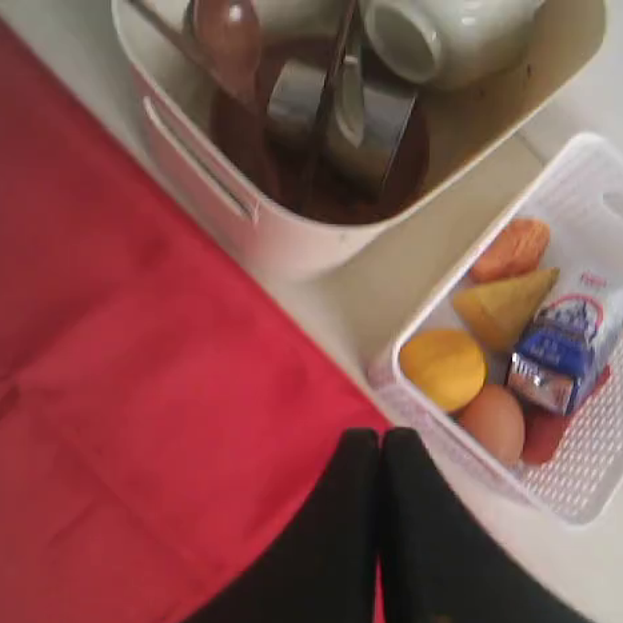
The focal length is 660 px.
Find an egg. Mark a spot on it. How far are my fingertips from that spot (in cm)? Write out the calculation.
Where the fingertips would meet: at (384, 478), depth ≈ 12.0 cm
Egg: at (492, 419), depth ≈ 40.0 cm
Ahead = object depth - fingertip depth = 40.0 - 12.0 = 28.0 cm
Right of the fingertips ≈ 7.0 cm
Down from the fingertips ≈ 4.3 cm
Straight-line distance = √(ahead² + right² + down²) = √(28.0² + 7.0² + 4.3²) = 29.2 cm
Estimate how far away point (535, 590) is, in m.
0.070
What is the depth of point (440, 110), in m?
0.480
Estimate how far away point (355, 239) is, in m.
0.314
